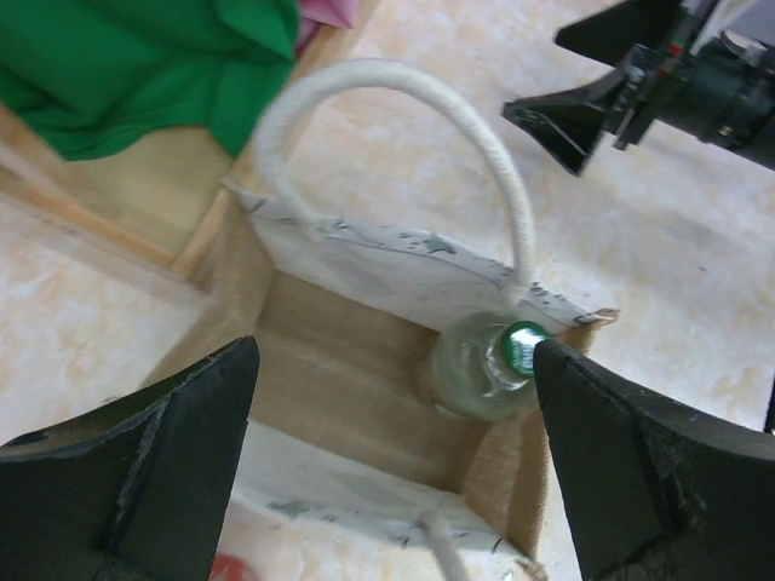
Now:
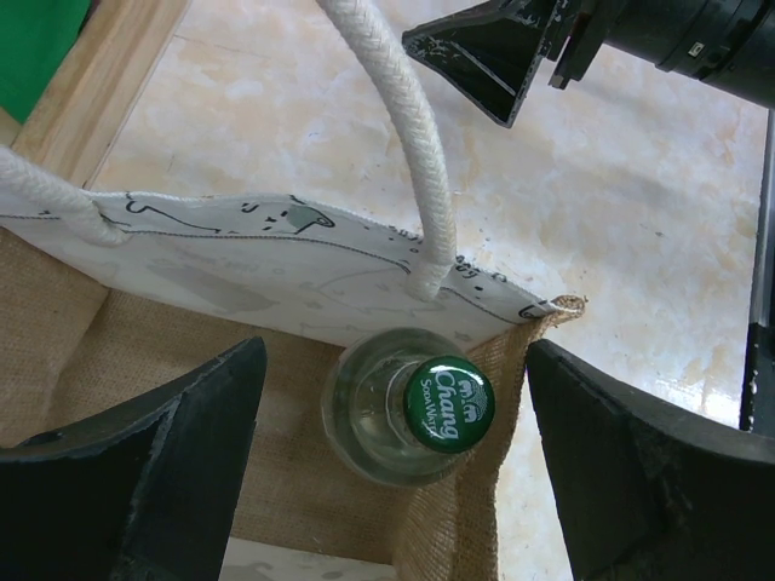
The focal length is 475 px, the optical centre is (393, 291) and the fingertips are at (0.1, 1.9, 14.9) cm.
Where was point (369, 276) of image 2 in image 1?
[470, 285]
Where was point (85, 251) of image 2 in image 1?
[289, 243]
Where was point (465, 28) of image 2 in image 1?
[552, 106]
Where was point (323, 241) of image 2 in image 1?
[445, 260]
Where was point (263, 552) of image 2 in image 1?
[369, 471]
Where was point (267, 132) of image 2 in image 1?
[391, 166]
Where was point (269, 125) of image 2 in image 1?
[393, 161]
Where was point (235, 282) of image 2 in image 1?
[375, 275]
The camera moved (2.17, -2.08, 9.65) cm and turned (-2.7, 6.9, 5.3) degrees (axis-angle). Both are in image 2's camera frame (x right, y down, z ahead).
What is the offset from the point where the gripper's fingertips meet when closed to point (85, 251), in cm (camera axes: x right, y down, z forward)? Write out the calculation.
In image 1: (289, 243)
Lens distortion: small
Without the rotation = (289, 243) rotated by (2.7, -6.9, -5.3) degrees = (221, 231)
Disparity in x = 221 − 85 = 136 px
Pixels from centre = 221 − 393 = -172 px
Depth = (focal length × move right − pixels from centre × move ahead) / disparity = (475 × 2.17 − (-172) × 9.65) / 136 = (1030.75 − (-1659.8)) / 136 = 2690.55 / 136 = 19.8 cm
Right of the camera ≈ -13.0 cm
Down from the camera ≈ -1.7 cm
Offset = (right, down, depth) − fingertips = (-13.0, -1.7, 19.8) − (0.1, 1.9, 14.9) = (-13.1, -3.6, 4.9) cm
Between the fingers? no
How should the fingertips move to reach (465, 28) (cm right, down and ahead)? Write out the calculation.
In image 1: (552, 106)
Lens distortion: small
Without the rotation = (552, 106) rotated by (2.7, -6.9, -5.3) degrees = (475, 75)
Disparity in y = 75 − 28 = 47 px
Pixels from centre = 75 − 291 = -216 px
Depth = (focal length × move down − pixels from centre × move ahead) / disparity = (475 × (-2.08) − (-216) × 9.65) / 47 = (-988 − (-2084.4)) / 47 = 1096.4 / 47 = 23.3 cm
Right of the camera ≈ 3.6 cm
Down from the camera ≈ -13.1 cm
Offset = (right, down, depth) − fingertips = (3.6, -13.1, 23.3) − (0.1, 1.9, 14.9) = (3.5, -15.0, 8.4) cm
Between the fingers? no
